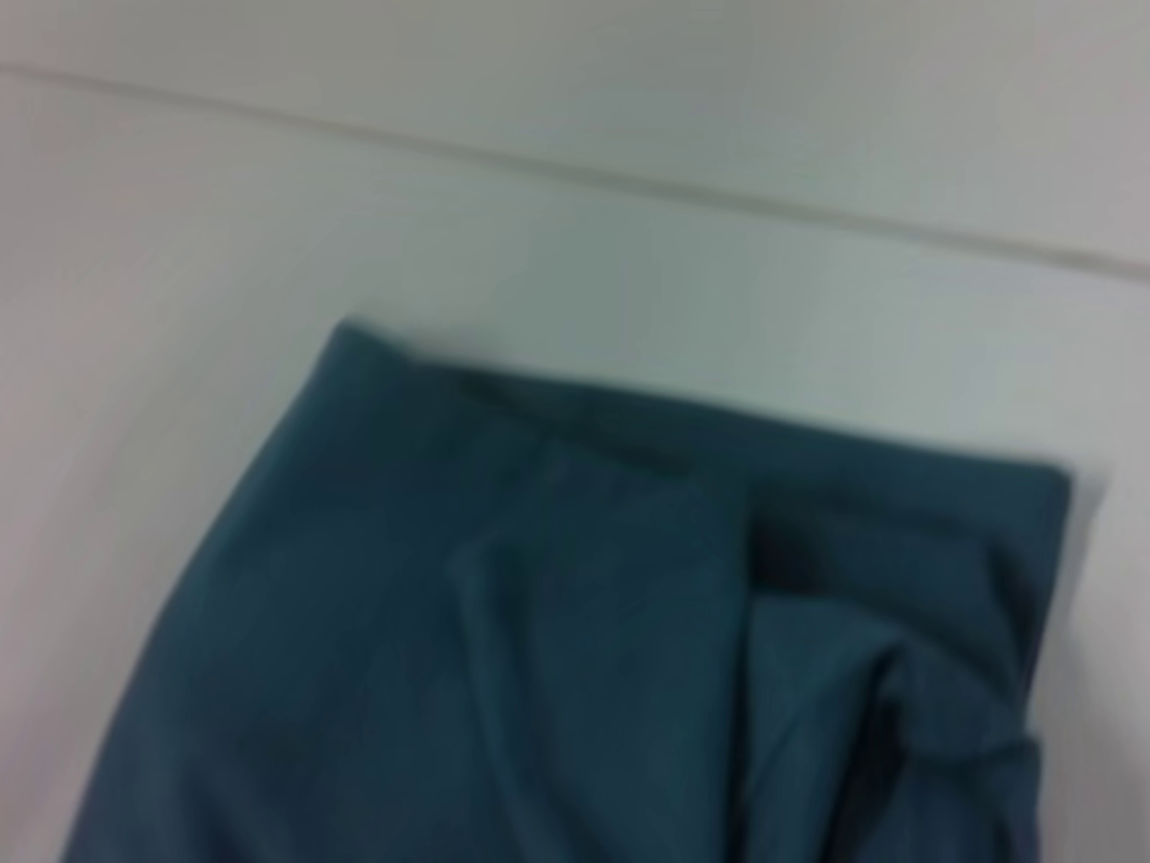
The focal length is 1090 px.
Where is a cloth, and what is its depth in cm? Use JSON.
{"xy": [493, 615], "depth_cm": 33.9}
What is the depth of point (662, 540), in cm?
33.9
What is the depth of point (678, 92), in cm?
42.9
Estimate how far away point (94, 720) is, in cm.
37.7
